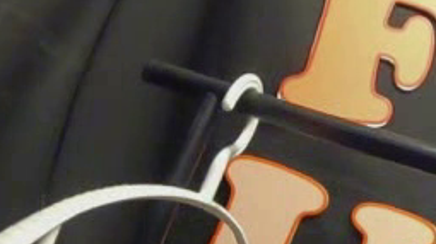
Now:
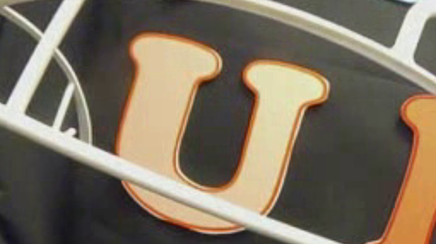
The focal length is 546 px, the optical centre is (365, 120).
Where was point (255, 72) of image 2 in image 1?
[365, 214]
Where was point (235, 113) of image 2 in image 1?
out of view
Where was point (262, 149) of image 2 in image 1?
out of view
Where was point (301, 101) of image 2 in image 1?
out of view
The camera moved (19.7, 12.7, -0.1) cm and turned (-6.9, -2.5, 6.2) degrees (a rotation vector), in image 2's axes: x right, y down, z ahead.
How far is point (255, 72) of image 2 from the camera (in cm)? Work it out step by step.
Same point in image 1: (365, 214)
Lens distortion: too large to triangulate
Estimated depth ≈ 75.2 cm
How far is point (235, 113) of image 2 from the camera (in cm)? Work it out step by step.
Same point in image 1: out of view, so can't triangulate
Estimated depth ≈ 76.0 cm
